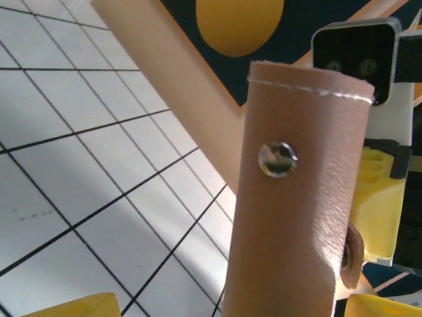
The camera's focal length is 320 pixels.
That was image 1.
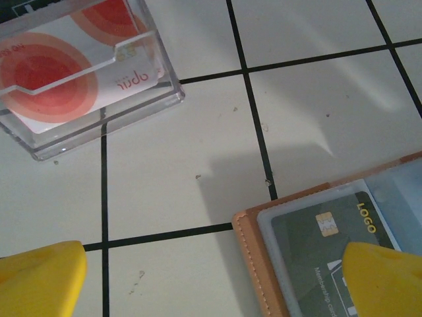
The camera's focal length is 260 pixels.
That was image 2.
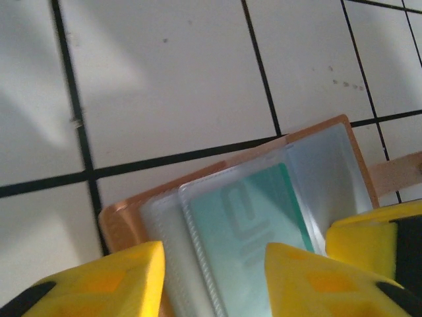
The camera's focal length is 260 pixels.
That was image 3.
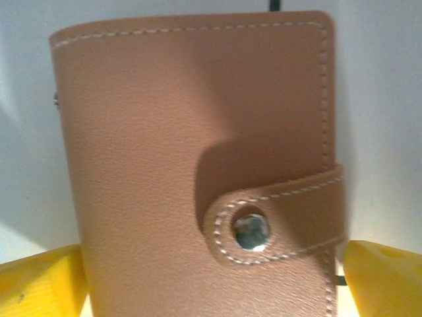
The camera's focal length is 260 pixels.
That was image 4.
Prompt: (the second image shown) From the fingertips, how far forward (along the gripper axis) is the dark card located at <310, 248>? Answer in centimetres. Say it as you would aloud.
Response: three centimetres

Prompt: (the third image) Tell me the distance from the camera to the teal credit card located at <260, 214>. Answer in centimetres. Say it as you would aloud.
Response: twelve centimetres

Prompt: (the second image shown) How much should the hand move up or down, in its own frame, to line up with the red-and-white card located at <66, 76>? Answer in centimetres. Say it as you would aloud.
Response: up: five centimetres

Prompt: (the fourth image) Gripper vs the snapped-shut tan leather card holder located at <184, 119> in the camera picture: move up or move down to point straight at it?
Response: up

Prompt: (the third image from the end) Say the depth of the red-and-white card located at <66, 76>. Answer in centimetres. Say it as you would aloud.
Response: fifteen centimetres

